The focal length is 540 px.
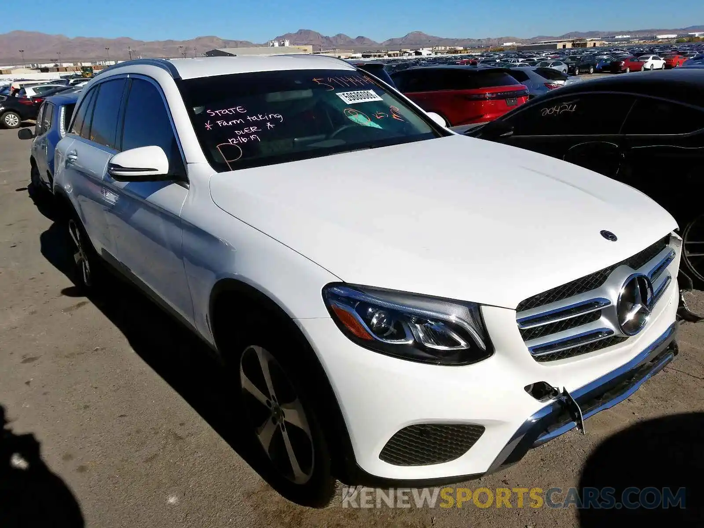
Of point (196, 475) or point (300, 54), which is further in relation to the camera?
point (300, 54)

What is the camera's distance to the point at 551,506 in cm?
223

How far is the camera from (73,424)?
294cm

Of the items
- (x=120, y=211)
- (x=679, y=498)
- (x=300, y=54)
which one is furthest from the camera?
(x=300, y=54)

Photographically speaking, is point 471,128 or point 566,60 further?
point 566,60

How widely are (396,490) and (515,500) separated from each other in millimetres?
501

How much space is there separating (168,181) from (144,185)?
0.91 ft

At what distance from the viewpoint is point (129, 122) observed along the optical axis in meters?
3.30

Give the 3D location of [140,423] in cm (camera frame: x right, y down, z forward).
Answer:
(-114, 86, 292)

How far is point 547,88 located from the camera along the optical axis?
46.2 ft

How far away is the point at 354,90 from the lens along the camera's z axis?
3.47 meters

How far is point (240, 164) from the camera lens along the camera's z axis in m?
2.62

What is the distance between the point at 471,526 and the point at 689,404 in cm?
142

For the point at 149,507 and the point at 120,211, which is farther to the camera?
the point at 120,211

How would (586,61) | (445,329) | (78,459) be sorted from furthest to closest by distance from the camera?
(586,61) > (78,459) > (445,329)

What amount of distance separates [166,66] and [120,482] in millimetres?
2233

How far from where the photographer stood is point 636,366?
2.04m

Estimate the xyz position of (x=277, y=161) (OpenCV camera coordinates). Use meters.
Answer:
(-0.37, -0.51, 2.70)

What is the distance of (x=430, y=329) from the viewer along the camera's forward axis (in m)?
1.73

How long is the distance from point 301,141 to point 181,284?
39.0 inches

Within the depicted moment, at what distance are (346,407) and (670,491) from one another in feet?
4.92

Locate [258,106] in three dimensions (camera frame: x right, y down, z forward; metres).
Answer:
(-0.52, -0.87, 3.00)

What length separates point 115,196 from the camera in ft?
10.7
